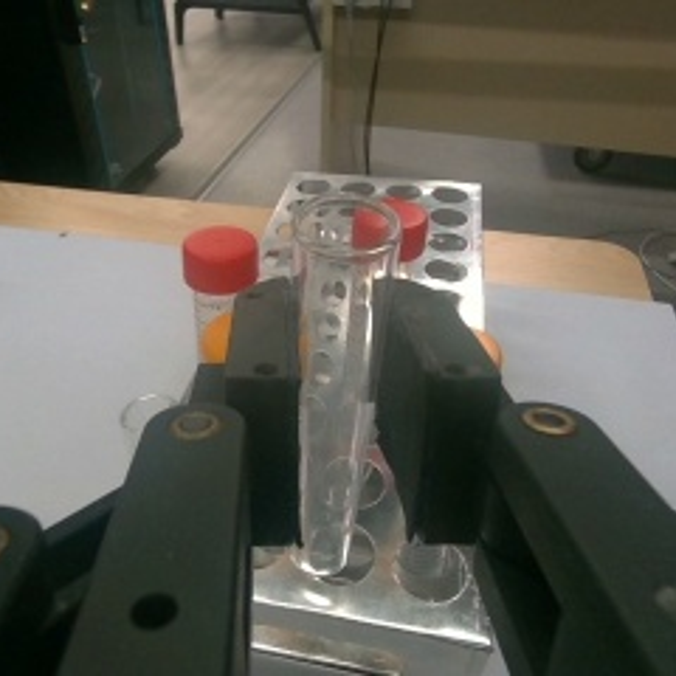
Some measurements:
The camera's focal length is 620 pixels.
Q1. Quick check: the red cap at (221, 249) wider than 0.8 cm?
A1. Yes

